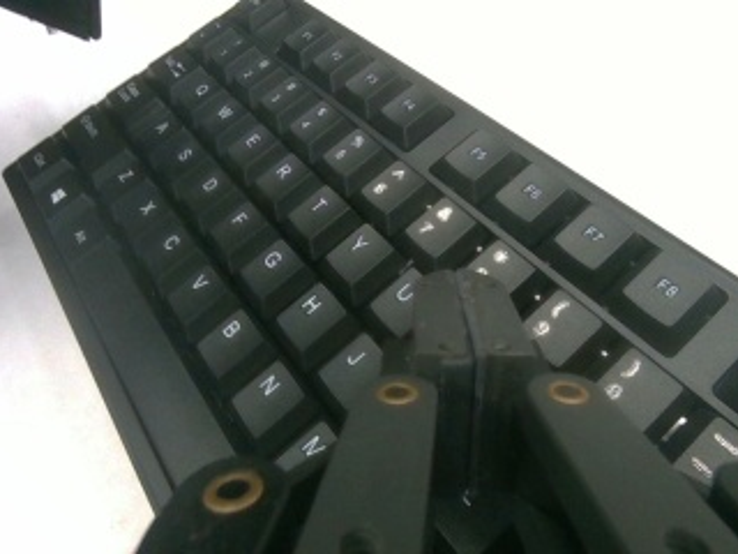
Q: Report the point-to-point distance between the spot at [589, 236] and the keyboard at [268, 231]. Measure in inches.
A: 3.3 in
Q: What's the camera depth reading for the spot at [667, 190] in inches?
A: 5.2 in
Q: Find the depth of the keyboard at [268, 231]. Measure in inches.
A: 5.6 in
